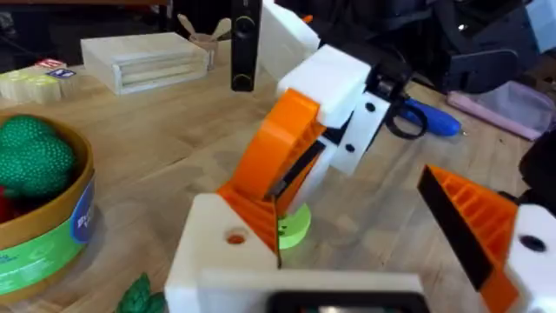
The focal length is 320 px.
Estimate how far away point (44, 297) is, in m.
0.262
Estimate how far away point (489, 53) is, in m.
0.240
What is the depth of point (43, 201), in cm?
26.5
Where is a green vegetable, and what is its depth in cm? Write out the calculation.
Location: (37, 157)
Edges: (37, 118), (37, 196)
Size in pixels = 196 − 118 = 78 px
True size ≈ 6.4 cm
Distance from the camera = focal length × true size / size in pixels = 320 × 6.4 / 78 = 26.3 cm
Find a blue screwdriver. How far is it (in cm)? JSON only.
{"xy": [445, 126], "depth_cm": 64.8}
